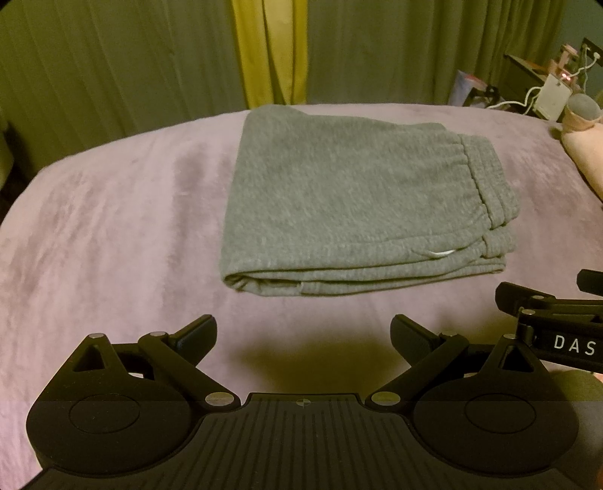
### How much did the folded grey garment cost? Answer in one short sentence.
I can't tell its price from the photo.

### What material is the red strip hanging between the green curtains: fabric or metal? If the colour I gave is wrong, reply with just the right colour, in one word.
Yellow

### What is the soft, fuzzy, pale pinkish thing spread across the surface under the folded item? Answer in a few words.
A fuzzy blanket or bed cover

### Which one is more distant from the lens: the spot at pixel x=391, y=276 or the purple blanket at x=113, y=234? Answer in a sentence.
Out of the spot at pixel x=391, y=276 and the purple blanket at x=113, y=234, the one further from the camera is the purple blanket at x=113, y=234.

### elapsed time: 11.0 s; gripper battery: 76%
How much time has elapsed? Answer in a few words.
11.0 s

